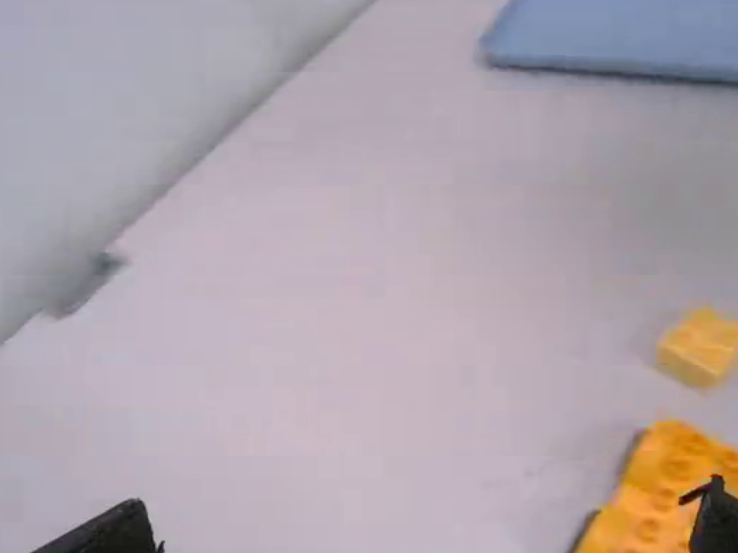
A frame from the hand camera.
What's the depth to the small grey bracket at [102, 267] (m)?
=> 0.436
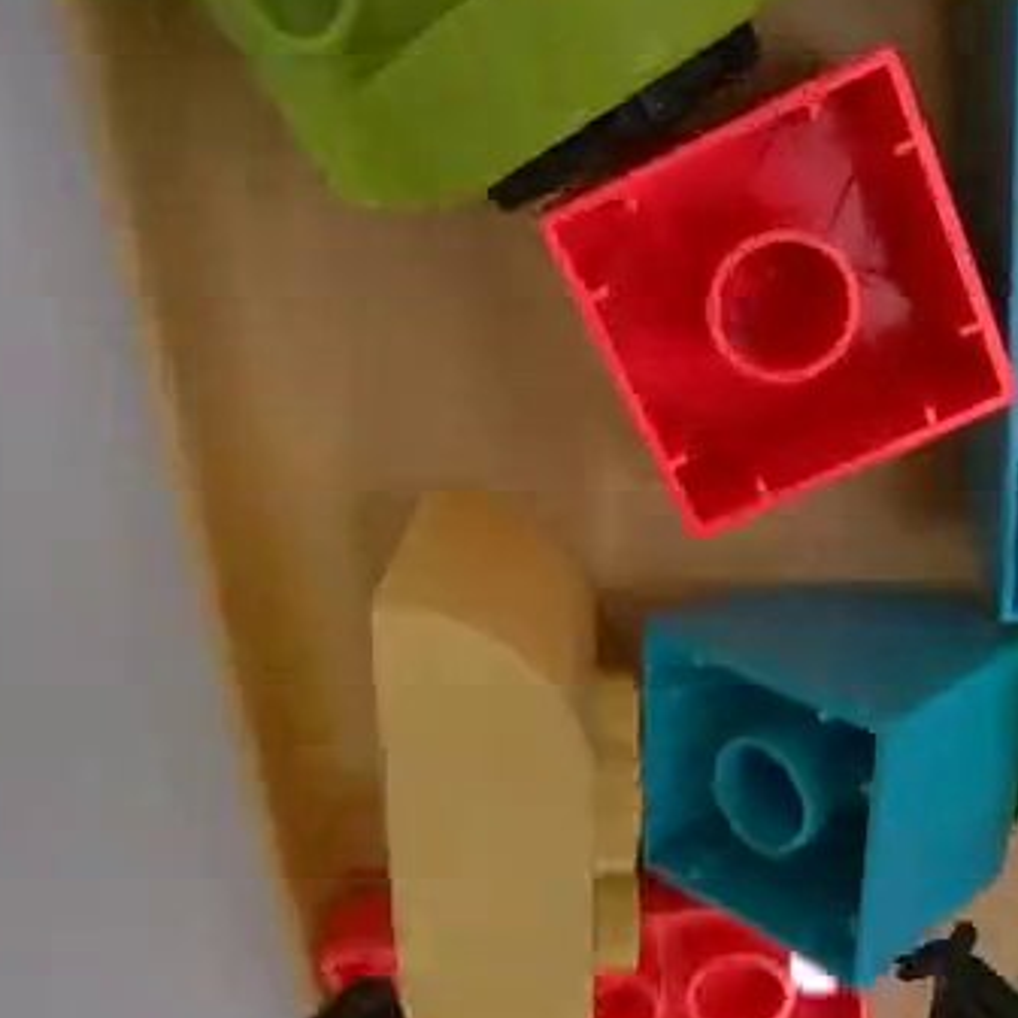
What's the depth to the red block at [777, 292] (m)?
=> 0.111
